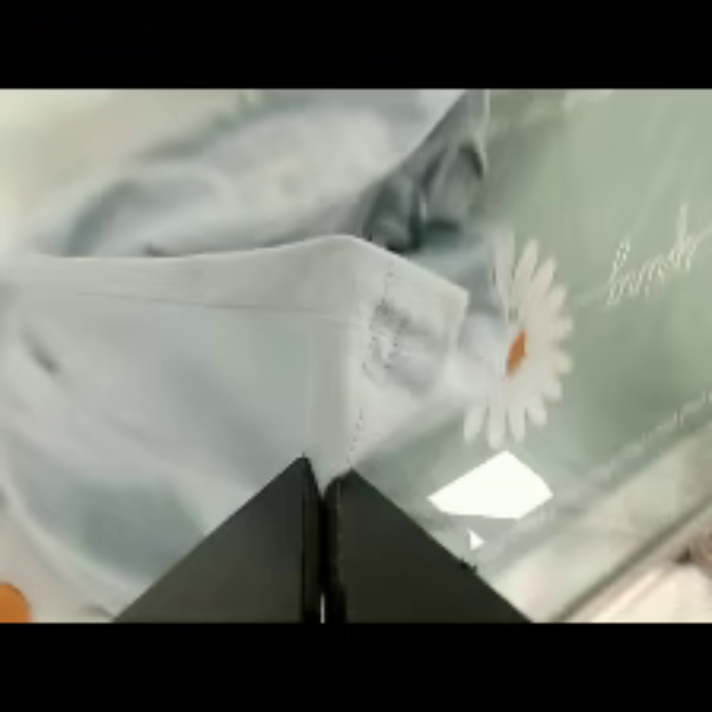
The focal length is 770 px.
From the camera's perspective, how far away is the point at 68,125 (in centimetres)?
30.2

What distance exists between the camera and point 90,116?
304 millimetres

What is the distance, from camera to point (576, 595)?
509 mm
